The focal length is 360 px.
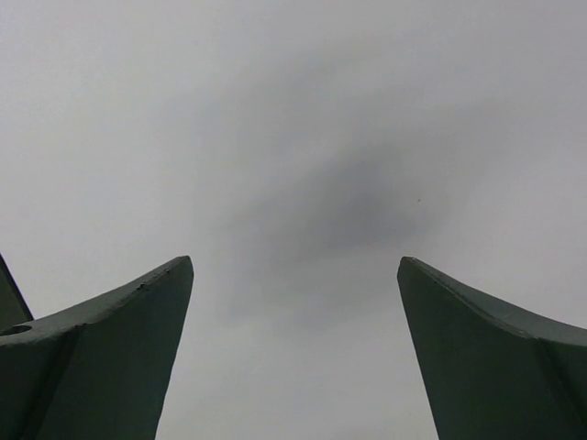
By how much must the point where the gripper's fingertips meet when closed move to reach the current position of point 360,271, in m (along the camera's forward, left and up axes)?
(0.114, -0.042, -0.025)

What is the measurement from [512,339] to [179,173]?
22.9 centimetres

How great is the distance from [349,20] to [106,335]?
0.239 metres

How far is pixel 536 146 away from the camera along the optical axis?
10.10 inches

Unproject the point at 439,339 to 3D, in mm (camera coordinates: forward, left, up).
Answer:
(112, -41, -39)

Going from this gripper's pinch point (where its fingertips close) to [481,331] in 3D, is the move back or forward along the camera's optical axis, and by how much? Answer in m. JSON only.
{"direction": "back", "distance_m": 0.063}

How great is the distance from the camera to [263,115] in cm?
25.3

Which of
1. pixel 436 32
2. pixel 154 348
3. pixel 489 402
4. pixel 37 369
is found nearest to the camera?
pixel 37 369

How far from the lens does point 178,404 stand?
271 millimetres

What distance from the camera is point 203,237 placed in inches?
10.24

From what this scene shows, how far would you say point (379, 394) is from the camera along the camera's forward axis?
0.272m

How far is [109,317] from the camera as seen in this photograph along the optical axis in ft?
0.286

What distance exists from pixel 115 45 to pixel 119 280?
16.2 cm

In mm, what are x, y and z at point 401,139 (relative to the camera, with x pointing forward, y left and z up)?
(255, -67, 50)

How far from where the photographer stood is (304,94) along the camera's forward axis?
0.829 ft

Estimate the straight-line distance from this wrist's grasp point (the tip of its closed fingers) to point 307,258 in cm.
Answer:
11.4

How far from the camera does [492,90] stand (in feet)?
0.832

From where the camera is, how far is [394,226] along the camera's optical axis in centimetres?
26.1

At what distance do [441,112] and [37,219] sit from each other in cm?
29.2

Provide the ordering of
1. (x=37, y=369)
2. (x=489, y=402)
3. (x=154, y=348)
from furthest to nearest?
1. (x=154, y=348)
2. (x=489, y=402)
3. (x=37, y=369)

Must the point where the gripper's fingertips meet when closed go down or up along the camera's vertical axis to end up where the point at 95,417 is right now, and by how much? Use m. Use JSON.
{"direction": "down", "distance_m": 0.030}

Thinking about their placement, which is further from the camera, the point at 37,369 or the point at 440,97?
the point at 440,97

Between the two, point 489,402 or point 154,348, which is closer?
point 489,402

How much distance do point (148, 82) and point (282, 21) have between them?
0.326ft

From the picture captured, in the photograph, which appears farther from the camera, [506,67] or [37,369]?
[506,67]

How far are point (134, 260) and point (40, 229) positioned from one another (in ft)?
0.227

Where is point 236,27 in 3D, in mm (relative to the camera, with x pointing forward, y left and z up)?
(249, 46, 123)
